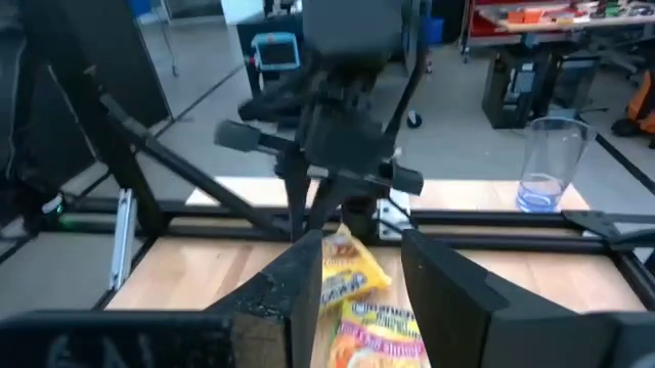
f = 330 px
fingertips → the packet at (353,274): 35.4cm
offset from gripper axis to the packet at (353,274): 2.3cm to the right / 21.4cm down
